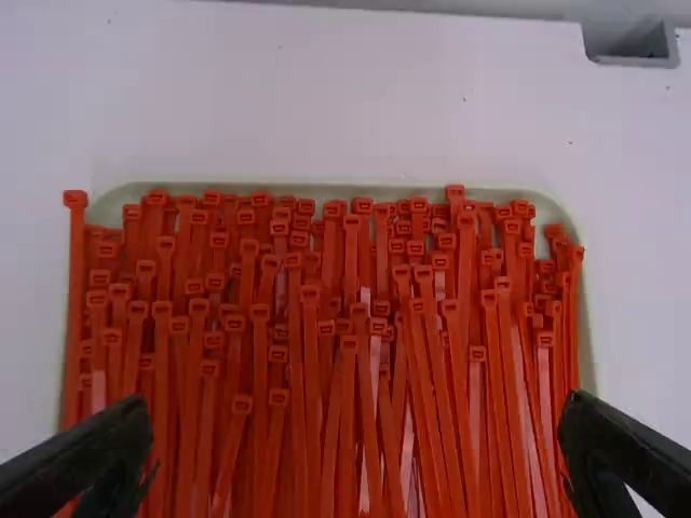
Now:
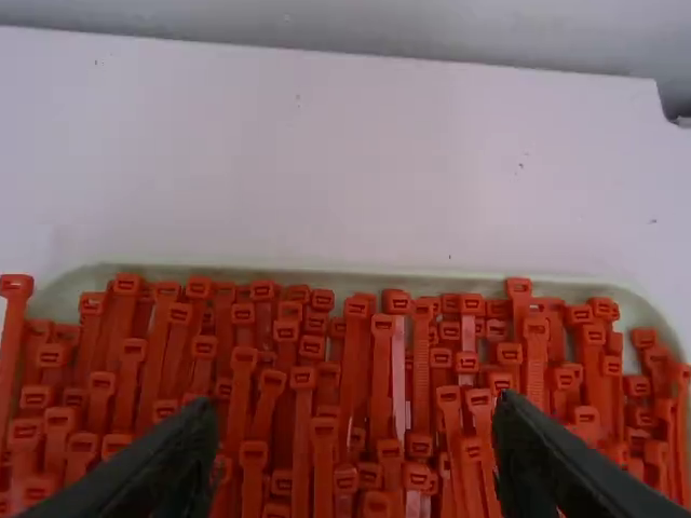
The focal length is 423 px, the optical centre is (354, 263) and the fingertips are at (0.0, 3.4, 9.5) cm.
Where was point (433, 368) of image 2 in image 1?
[390, 253]
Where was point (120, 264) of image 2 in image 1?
[150, 183]
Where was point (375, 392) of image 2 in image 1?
[347, 271]
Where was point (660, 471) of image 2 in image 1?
[553, 319]
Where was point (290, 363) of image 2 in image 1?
[283, 250]
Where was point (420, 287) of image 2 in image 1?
[381, 195]
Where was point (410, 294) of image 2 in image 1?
[373, 199]
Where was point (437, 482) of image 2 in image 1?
[393, 331]
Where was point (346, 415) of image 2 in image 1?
[326, 286]
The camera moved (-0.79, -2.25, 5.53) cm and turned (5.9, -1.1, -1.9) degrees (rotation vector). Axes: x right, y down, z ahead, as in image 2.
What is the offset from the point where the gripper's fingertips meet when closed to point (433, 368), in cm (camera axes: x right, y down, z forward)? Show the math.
Match in image 1: (390, 253)
Lens distortion: small
Corrected for the turn = (390, 253) rotated by (-5.9, 1.1, 1.9) degrees = (398, 298)
Parallax in y = 298 − 368 = -70 px
Pixels from centre = 298 − 263 = 35 px
Depth = (focal length × move down − pixels from centre × move ahead) / parallax = (423 × (-2.25) − 35 × 5.53) / (-70) = (-951.75 − 193.55) / (-70) = -1145.3 / (-70) = 16.4 cm
Right of the camera = (x − centre x) × depth / focal length = (433 − 354) × 16.4 / 423 = 3.1 cm
Down from the camera = (y − centre y) × depth / focal length = (368 − 263) × 16.4 / 423 = 4.1 cm
Offset = (right, down, depth) − fingertips = (3.1, 4.1, 16.4) − (0.0, 3.4, 9.5) = (3.1, 0.7, 6.9) cm
Between the fingers? no
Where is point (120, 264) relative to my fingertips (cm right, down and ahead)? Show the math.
Match in image 1: (150, 183)
Lens distortion: small
Corrected for the turn = (150, 183) rotated by (-5.9, 1.1, 1.9) degrees = (165, 222)
Parallax in x = 165 − 120 = 45 px
Pixels from centre = 165 − 354 = -189 px
Depth = (focal length × move right − pixels from centre × move ahead) / parallax = (423 × (-0.79) − (-189) × 5.53) / 45 = (-334.17 − (-1045.17)) / 45 = 711 / 45 = 15.8 cm
Right of the camera = (x − centre x) × depth / focal length = (120 − 354) × 15.8 / 423 = -8.7 cm
Down from the camera = (y − centre y) × depth / focal length = (264 − 263) × 15.8 / 423 = 0.0 cm
Offset = (right, down, depth) − fingertips = (-8.7, 0.0, 15.8) − (0.0, 3.4, 9.5) = (-8.7, -3.4, 6.3) cm
Between the fingers? no
